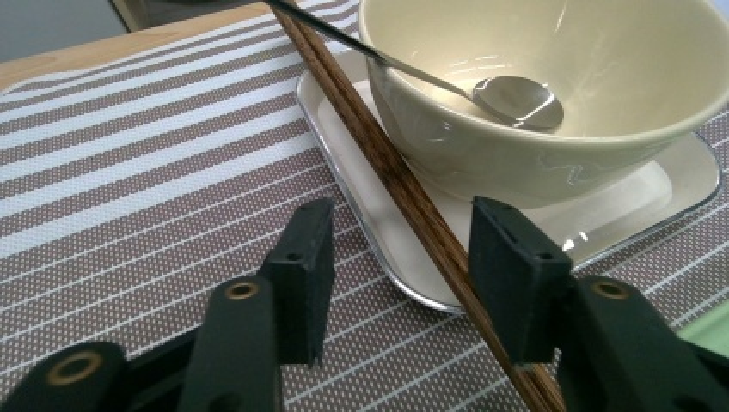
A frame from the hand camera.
Operator: Range to pixel (x=55, y=309)?
A: 7.5 centimetres B: 4.0 centimetres C: 14.0 centimetres D: 26.2 centimetres
Robot: C
Operator: Distance of the bowl at (x=609, y=79) relative to pixel (x=650, y=280)?
A: 8.6 centimetres B: 13.0 centimetres
Robot: A
Operator: Kindly provide the distance between pixel (x=55, y=309) and pixel (x=372, y=71).
A: 7.1 centimetres B: 14.6 centimetres
Robot: B
Operator: Camera distance of the bowl at (x=609, y=79)?
A: 7.5 centimetres B: 11.0 centimetres C: 16.1 centimetres D: 5.2 centimetres
Robot: C
Operator: I'd like the distance from the camera to pixel (x=650, y=280).
A: 10.0 centimetres B: 7.0 centimetres C: 14.2 centimetres
Robot: C
Operator: Determine whether pixel (x=372, y=71) or pixel (x=217, y=52) is closer to the camera.
A: pixel (x=217, y=52) B: pixel (x=372, y=71)
Robot: B
